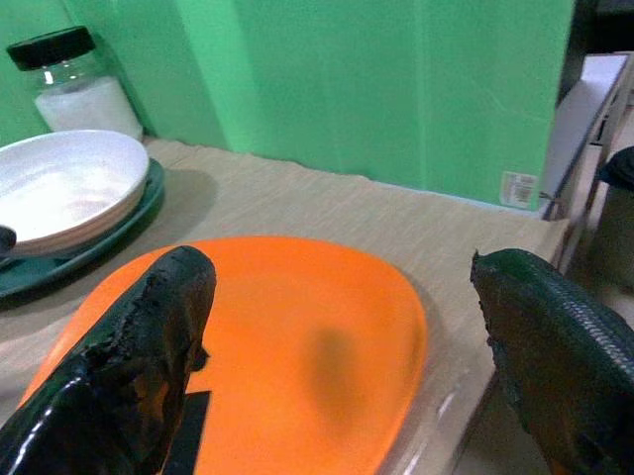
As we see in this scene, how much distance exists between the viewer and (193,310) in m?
0.085

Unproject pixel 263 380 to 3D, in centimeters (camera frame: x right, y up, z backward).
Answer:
(-2.8, -7.5, -21.3)

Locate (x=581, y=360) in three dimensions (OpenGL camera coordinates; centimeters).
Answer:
(4.1, -1.9, -6.3)

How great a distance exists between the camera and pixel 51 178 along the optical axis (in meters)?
0.380

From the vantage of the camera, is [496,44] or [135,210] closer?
[496,44]

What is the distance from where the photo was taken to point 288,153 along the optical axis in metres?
0.411

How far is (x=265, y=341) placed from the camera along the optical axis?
23.3 centimetres

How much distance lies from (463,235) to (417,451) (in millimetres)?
152

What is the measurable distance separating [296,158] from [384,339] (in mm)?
242

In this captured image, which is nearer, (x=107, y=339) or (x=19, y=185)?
(x=107, y=339)

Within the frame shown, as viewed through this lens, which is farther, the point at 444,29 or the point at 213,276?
the point at 444,29

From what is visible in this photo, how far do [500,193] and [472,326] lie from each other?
0.382ft

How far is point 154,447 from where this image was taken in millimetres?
69

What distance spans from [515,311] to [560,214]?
0.262m

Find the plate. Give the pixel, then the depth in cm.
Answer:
[297,335], 23.2 cm

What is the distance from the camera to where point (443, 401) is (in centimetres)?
18.9

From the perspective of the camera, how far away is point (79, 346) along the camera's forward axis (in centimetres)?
6.2

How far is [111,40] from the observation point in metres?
0.491
